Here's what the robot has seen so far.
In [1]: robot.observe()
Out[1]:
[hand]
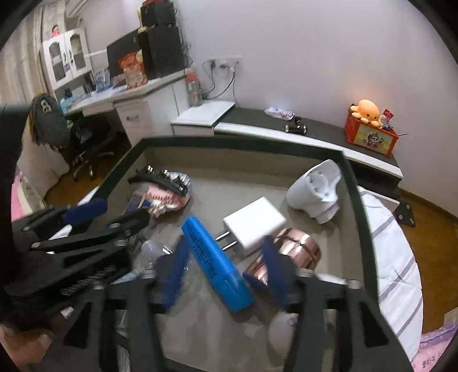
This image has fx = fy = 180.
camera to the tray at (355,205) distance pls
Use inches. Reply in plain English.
Maybe 6 inches.
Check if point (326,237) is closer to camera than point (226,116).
yes
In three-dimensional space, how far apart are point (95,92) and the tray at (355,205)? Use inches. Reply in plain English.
Just about 95 inches.
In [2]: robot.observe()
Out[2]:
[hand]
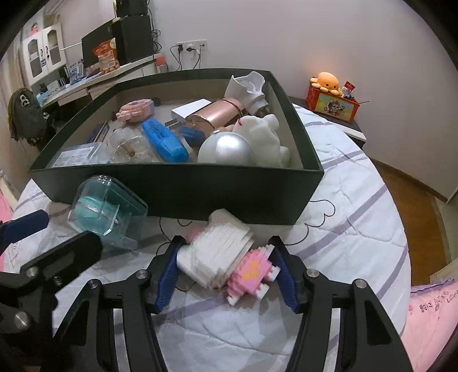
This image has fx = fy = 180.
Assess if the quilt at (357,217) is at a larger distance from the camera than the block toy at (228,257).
yes
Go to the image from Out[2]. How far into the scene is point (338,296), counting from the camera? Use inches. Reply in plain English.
2 inches or so.
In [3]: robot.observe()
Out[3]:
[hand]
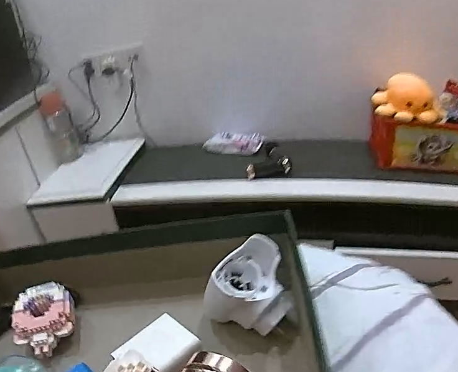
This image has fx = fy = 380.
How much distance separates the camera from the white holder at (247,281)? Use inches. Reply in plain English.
That's 10 inches.
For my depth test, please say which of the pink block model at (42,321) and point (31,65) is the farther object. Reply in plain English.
I'd go with point (31,65).
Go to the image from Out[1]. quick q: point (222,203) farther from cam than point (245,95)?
no
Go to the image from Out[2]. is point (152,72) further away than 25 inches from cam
yes
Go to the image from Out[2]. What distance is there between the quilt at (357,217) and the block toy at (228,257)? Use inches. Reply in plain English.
About 5 inches.
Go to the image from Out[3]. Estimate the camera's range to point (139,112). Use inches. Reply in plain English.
That's 53 inches.
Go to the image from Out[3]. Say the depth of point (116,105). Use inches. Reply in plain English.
Estimated at 53 inches.
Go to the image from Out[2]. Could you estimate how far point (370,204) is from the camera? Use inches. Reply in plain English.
The depth is 5 inches.
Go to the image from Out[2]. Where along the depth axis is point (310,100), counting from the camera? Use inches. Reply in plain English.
I'd estimate 37 inches.
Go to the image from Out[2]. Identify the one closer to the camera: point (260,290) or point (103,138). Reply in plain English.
Point (260,290) sits closer.
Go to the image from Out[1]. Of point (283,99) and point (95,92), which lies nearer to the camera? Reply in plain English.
Point (283,99) is in front.
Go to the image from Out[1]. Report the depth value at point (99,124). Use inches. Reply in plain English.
That's 54 inches.
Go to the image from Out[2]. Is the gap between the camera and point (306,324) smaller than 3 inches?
yes
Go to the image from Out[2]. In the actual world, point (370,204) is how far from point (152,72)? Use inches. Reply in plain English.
The distance is about 55 inches.
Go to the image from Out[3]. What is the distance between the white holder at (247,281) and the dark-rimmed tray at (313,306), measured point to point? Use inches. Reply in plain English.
Roughly 2 inches in a straight line.
